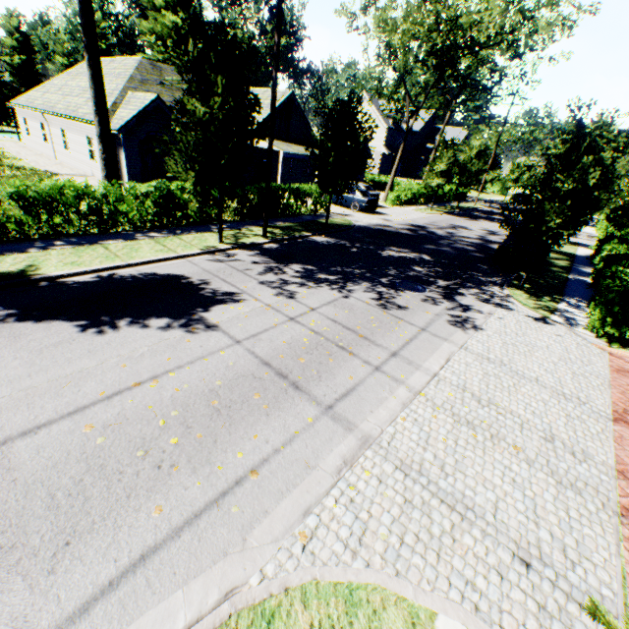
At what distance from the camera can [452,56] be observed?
23.7 meters

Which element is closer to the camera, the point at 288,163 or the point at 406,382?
the point at 406,382

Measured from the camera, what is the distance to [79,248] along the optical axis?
10398 millimetres

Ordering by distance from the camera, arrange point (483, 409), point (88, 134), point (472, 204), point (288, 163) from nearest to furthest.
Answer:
point (483, 409) → point (88, 134) → point (288, 163) → point (472, 204)

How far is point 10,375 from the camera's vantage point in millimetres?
5414

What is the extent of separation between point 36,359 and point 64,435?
2.19m

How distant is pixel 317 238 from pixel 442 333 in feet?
30.0

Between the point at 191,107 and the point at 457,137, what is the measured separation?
62122 mm

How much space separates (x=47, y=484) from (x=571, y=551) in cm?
684

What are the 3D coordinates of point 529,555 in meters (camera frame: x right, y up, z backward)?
(2.74, -3.08, -4.02)

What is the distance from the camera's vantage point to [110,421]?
4.90 metres

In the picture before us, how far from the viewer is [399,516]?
4207 mm

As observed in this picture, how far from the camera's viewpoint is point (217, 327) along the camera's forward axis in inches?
300

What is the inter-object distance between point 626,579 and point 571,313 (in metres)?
10.1

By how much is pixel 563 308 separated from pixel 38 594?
15.4 meters

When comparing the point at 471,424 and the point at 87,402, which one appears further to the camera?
the point at 471,424

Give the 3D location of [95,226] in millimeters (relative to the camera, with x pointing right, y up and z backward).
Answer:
(-8469, 3407, -12180)

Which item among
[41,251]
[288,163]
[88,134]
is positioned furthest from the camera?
[288,163]

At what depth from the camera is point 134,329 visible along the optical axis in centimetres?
707

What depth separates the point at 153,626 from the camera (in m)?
2.99

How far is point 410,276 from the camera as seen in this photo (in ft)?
42.2

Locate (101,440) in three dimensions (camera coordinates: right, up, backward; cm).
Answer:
(-310, -184, -458)

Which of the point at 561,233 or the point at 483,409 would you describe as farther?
the point at 561,233
